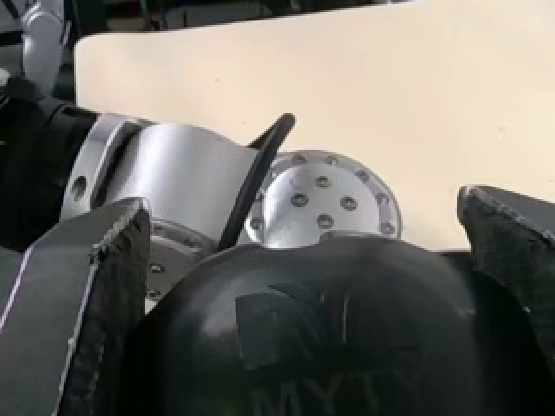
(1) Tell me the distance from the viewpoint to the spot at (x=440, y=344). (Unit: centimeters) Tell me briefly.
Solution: Roughly 7.4 cm from the viewpoint.
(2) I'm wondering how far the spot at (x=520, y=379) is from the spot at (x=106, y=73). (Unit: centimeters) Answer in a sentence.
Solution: That's roughly 60.0 cm.
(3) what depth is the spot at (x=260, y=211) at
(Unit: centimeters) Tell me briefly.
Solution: 28.4 cm.
